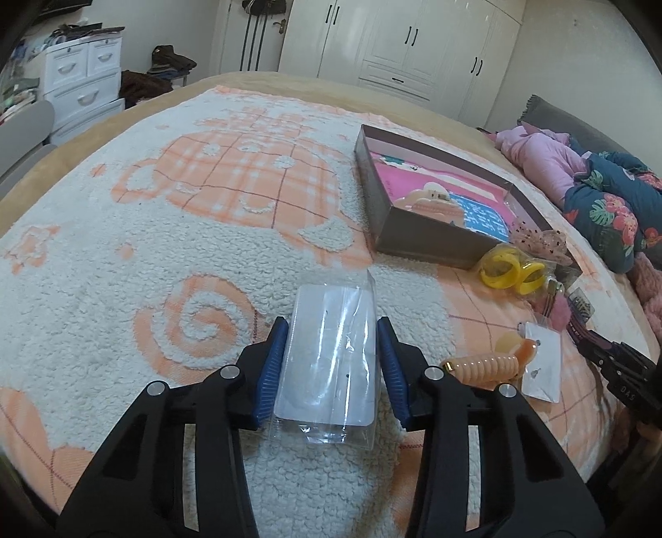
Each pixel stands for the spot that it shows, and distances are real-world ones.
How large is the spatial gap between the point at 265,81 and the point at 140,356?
3.330 feet

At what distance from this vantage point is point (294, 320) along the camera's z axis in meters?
0.115

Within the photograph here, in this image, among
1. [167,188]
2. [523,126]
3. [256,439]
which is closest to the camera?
[256,439]

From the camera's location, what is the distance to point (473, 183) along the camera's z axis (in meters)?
0.365

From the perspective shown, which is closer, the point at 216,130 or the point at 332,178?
the point at 332,178

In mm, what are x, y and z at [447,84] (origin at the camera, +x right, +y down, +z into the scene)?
(1235, -1889, 1990)

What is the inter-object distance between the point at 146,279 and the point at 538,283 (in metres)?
0.303

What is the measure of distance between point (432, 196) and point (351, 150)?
0.552 feet

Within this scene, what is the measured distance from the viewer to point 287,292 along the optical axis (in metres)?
0.137

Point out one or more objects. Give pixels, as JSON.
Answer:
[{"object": "white earring card", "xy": [542, 364]}, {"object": "peach spiral tie", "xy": [484, 366]}, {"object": "clear plastic packet", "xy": [331, 356]}]

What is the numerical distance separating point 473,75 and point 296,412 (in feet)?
10.308

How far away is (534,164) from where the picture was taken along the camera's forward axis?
70.8 cm

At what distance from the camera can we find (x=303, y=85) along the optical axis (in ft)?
2.708

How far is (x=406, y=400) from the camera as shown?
0.066m

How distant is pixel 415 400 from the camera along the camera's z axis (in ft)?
0.215

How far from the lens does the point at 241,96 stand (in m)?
0.467

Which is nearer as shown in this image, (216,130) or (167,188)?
(167,188)

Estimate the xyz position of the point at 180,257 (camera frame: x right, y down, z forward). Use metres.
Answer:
(-0.091, -0.004, 0.135)
